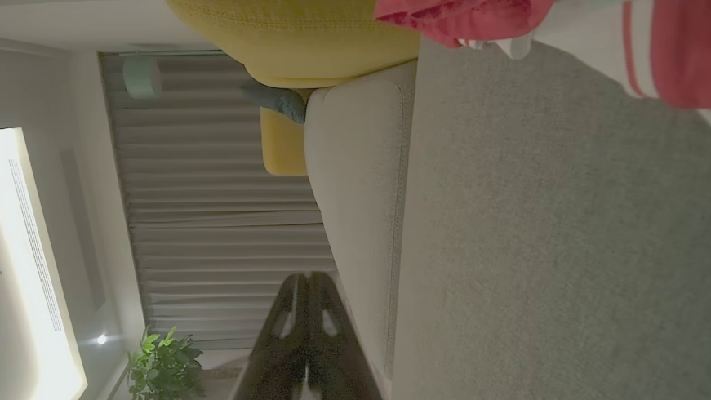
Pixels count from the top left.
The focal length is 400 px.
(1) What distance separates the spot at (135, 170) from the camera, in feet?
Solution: 11.7 feet
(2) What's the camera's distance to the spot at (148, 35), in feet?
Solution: 8.4 feet
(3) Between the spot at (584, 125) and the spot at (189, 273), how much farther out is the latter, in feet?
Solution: 12.1 feet
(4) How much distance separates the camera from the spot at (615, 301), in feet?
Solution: 0.5 feet
